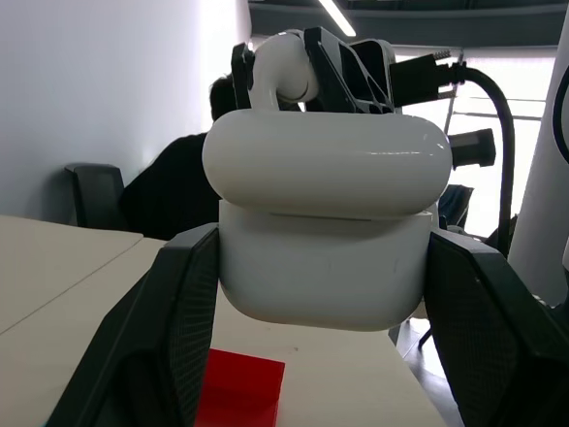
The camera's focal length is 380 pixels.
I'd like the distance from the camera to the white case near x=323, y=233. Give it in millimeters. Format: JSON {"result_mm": 87}
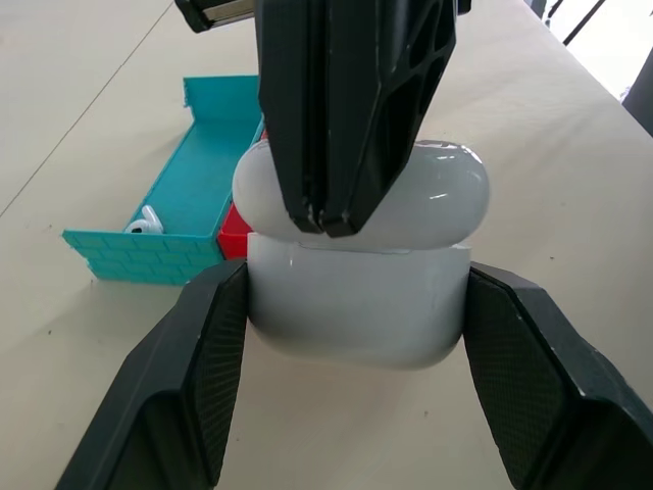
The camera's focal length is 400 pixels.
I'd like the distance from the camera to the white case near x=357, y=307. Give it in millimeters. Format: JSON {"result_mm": 85}
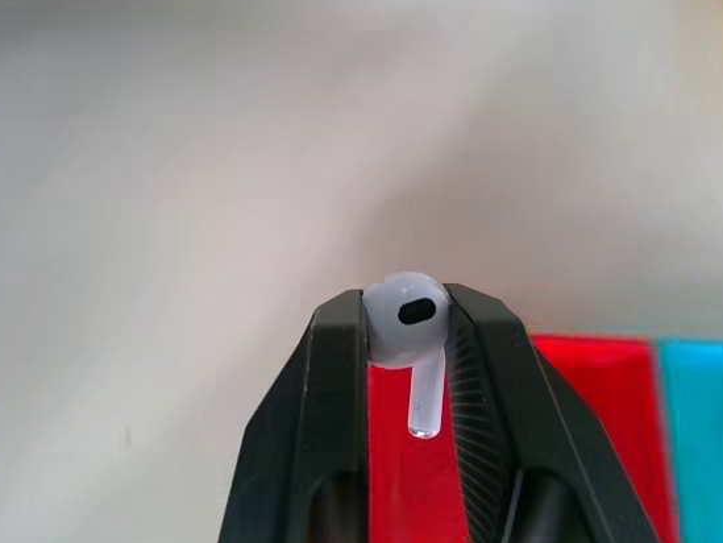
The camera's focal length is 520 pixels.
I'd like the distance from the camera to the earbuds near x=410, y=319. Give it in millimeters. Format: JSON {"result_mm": 94}
